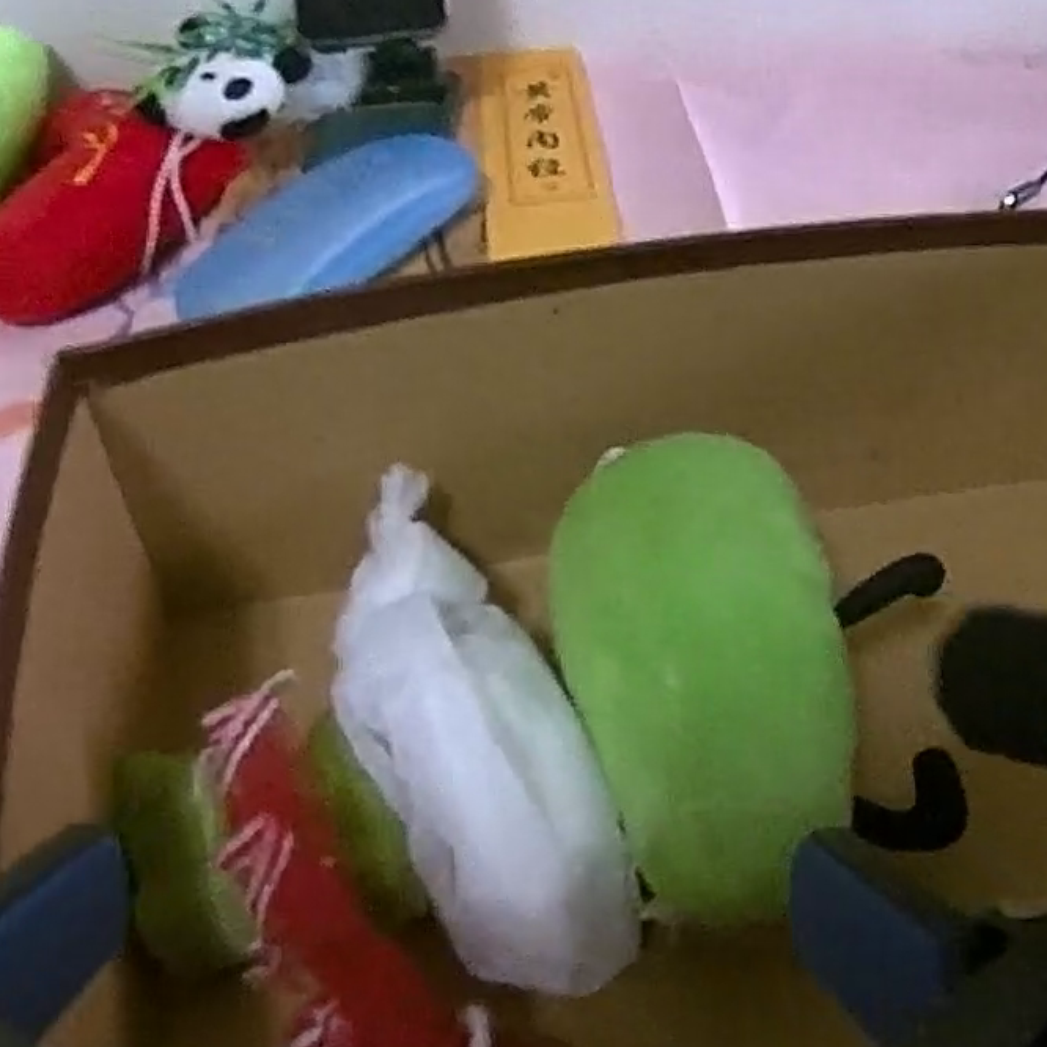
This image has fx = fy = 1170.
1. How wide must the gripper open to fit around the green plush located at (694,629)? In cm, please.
6.7
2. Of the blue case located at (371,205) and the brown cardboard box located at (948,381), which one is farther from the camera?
blue case
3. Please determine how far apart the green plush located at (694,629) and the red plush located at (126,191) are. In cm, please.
36.9
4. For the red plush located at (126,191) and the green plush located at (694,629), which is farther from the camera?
red plush
